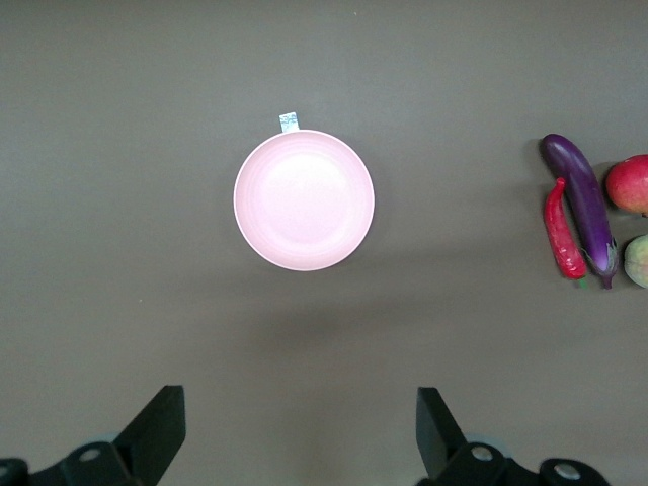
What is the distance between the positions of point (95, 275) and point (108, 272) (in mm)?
21

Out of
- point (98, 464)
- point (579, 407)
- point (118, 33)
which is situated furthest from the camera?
point (579, 407)

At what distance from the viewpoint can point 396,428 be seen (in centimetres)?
63.8

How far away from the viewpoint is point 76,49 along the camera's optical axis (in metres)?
0.544

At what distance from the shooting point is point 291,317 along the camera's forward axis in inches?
23.93

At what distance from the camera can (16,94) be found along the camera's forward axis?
1.817ft

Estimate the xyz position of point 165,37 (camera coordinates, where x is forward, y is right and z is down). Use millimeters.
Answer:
(543, -225, -292)

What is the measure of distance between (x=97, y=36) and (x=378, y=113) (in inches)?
16.00

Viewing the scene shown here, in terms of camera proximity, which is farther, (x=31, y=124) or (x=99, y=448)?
(x=31, y=124)

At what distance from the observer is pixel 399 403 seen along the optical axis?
0.631m

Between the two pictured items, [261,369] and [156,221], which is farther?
[261,369]

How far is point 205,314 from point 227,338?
0.169ft

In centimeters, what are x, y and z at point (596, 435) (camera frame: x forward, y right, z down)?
(64.2, 44.5, 31.1)

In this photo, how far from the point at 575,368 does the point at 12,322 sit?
89.3cm

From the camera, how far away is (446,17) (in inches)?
21.28

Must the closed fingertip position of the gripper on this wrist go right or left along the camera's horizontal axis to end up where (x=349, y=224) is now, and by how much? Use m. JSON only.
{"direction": "right", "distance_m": 0.043}

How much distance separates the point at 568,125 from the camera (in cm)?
56.4

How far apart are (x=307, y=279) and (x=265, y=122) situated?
239 mm

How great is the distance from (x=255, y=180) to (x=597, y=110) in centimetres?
50.4

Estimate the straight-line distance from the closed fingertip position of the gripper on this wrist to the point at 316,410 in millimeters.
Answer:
510

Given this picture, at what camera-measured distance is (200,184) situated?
57.5 cm

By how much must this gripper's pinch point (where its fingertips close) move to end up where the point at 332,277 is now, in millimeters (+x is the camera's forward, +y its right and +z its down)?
(434, 19, -16)

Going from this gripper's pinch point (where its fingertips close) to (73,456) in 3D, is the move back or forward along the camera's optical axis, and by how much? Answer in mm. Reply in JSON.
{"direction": "back", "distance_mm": 61}

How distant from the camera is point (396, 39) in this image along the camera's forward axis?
0.545 meters

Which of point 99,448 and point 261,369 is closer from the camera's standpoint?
point 99,448

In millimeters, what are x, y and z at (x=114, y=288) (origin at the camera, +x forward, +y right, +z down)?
(599, -326, 62)

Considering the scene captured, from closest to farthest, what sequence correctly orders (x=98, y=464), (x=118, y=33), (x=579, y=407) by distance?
(x=98, y=464)
(x=118, y=33)
(x=579, y=407)
